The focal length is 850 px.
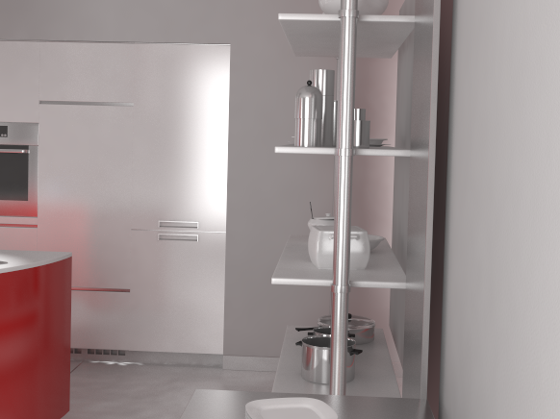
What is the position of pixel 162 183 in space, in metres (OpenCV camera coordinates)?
(-0.74, -0.17, 5.34)

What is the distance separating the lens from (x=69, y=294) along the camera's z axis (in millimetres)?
4173

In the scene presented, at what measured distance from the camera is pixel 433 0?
2537 millimetres

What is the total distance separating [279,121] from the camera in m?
5.26

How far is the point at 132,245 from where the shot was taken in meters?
5.38

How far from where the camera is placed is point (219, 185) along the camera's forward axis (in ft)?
17.4

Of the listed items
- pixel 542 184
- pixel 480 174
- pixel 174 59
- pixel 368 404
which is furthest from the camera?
pixel 174 59

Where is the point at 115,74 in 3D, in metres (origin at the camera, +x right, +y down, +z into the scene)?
(-1.02, -0.84, 5.30)

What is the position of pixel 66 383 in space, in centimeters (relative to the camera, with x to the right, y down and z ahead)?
(-104, 85, 419)

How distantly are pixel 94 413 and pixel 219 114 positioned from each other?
192 cm

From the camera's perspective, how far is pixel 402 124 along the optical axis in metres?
4.36

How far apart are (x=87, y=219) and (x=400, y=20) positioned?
2.86 meters

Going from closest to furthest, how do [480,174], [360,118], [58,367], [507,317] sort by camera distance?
[507,317] → [480,174] → [360,118] → [58,367]

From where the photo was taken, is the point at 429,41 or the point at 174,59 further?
the point at 174,59

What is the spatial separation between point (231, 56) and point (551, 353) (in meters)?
4.11

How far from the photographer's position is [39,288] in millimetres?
3871

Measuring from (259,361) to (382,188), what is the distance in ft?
4.35

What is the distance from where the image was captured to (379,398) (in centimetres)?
262

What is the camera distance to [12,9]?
5.30 m

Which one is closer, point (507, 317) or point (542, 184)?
point (542, 184)

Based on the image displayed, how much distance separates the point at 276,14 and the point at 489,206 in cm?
351

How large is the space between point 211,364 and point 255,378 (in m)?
0.38

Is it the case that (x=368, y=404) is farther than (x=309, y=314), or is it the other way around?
(x=309, y=314)
